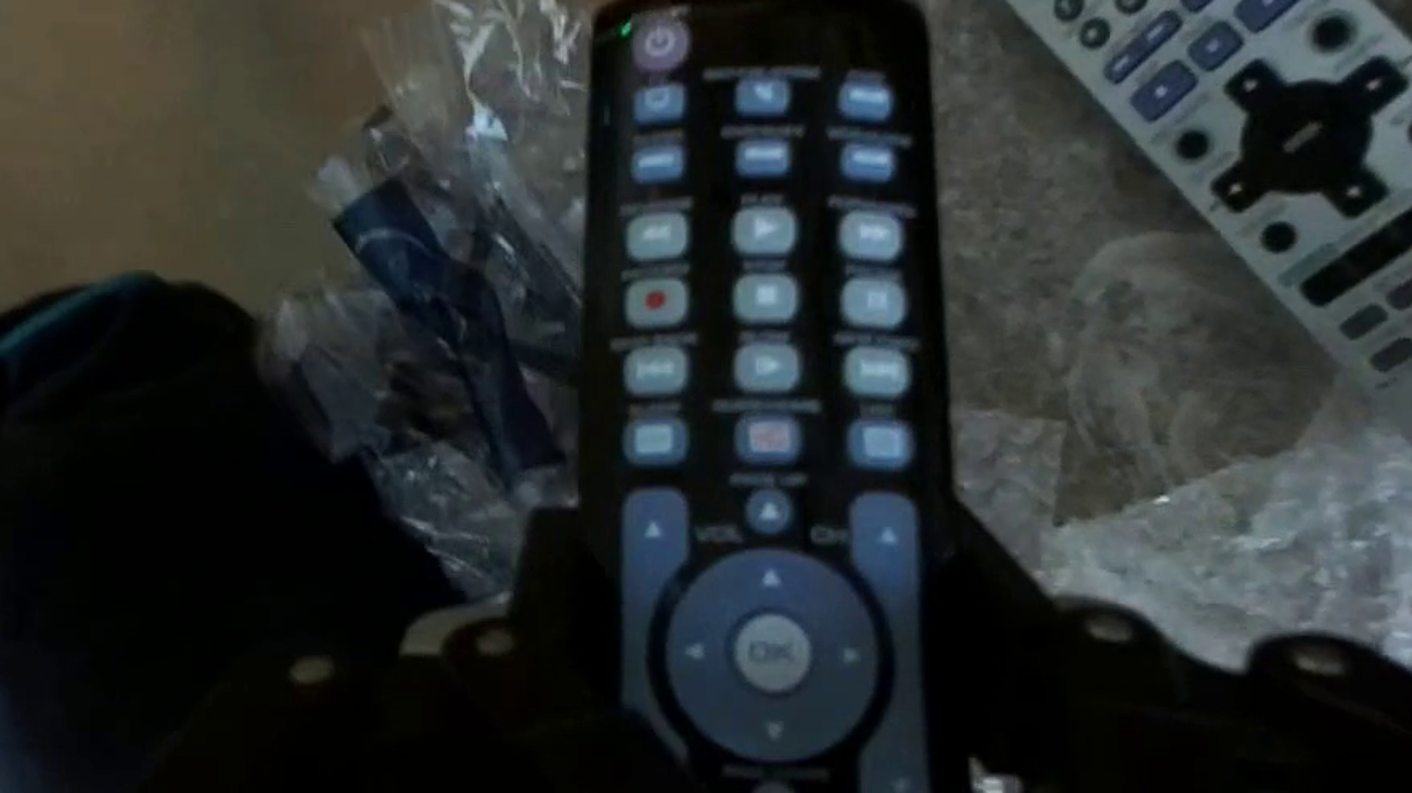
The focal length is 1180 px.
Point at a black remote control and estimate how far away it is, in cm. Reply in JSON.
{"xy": [765, 504], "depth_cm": 14.2}
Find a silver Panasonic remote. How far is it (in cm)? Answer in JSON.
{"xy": [1351, 172], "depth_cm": 24.8}
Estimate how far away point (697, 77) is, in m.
0.156
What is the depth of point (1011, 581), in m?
0.140
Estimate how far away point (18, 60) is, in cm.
145.0
